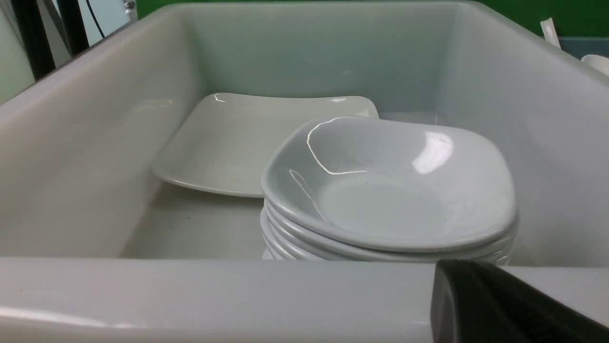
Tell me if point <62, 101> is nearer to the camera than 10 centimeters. no
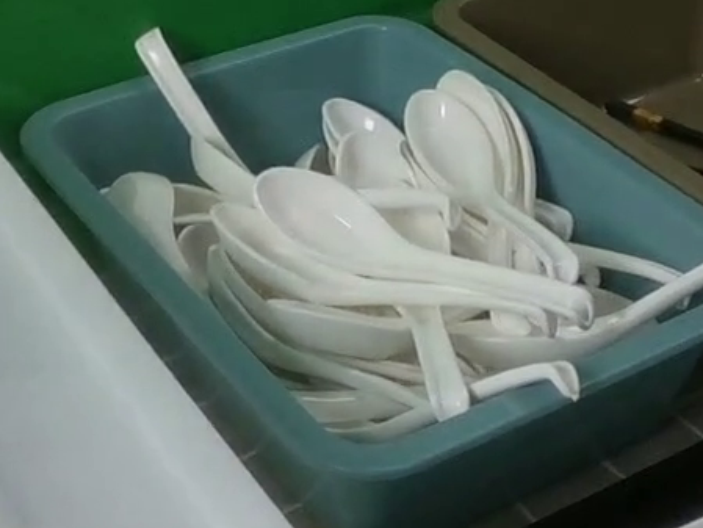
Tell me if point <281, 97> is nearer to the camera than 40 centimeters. no
